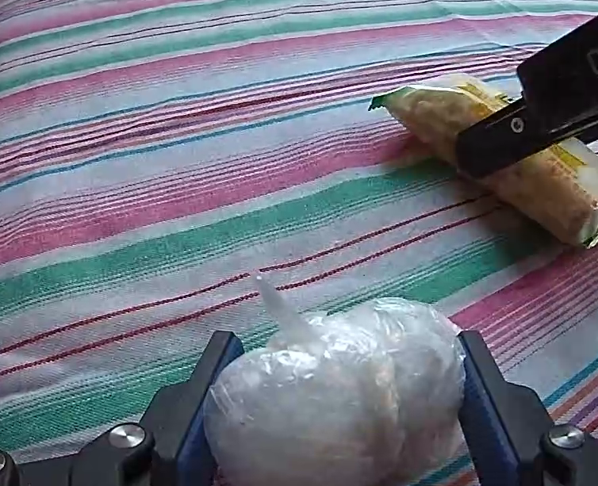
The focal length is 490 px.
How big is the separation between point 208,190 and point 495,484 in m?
0.13

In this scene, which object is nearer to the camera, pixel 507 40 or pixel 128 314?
pixel 128 314

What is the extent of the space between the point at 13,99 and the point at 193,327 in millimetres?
159

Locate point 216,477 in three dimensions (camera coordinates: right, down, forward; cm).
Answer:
(-2.1, 5.7, 10.8)

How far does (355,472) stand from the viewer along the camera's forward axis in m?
0.09

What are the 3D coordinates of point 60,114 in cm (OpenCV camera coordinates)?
(-10.9, -5.6, 19.6)

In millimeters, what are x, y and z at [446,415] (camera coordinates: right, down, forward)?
(31, 38, 98)

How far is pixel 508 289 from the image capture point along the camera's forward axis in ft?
0.49

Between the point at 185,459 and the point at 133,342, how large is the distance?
0.200ft

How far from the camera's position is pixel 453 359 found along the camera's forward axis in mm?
101

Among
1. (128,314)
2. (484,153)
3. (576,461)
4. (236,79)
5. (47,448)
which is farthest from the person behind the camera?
(236,79)

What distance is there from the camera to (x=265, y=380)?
0.304ft

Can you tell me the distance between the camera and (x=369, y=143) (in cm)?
19.5

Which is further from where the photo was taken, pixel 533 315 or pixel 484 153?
pixel 484 153

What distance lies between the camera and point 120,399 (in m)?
0.12

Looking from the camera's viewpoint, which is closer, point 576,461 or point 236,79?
point 576,461

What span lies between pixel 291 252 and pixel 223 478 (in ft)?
0.24

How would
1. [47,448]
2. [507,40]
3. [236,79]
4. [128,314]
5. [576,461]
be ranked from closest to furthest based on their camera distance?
[576,461] → [47,448] → [128,314] → [236,79] → [507,40]

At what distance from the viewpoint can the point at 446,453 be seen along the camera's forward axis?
0.357 feet

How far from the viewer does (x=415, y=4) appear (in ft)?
0.98

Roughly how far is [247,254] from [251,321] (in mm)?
24

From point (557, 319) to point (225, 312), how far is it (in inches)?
4.14

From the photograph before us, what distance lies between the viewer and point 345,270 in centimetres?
15.2
